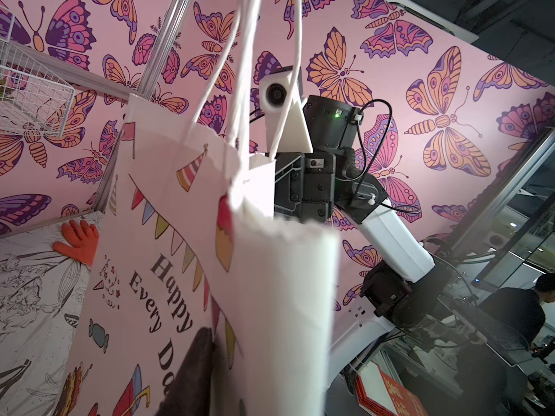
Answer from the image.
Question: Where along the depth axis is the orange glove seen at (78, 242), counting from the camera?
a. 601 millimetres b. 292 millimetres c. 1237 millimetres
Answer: a.

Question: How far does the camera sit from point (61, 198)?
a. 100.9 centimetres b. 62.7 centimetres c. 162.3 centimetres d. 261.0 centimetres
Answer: b.

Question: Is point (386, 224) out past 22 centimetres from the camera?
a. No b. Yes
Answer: b.

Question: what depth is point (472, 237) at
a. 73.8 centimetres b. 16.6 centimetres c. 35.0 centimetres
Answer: a.

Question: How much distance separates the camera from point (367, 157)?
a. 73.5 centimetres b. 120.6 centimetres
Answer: a.

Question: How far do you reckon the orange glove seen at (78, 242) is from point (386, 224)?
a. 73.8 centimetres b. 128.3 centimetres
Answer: a.

